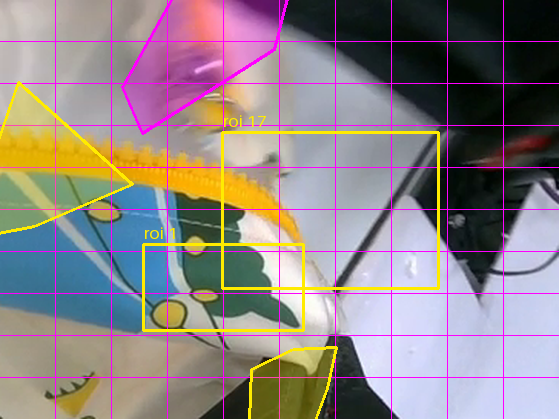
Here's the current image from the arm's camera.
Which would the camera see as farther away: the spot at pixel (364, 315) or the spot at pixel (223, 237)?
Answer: the spot at pixel (364, 315)
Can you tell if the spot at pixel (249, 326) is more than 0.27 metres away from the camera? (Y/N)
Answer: N
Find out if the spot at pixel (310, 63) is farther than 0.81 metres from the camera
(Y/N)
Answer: N
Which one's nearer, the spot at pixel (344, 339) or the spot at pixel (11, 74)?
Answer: the spot at pixel (344, 339)
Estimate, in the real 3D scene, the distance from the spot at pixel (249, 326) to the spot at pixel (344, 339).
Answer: 0.027 metres
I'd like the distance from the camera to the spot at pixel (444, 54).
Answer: 0.167 metres
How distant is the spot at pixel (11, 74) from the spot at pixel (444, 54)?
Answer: 0.216 metres
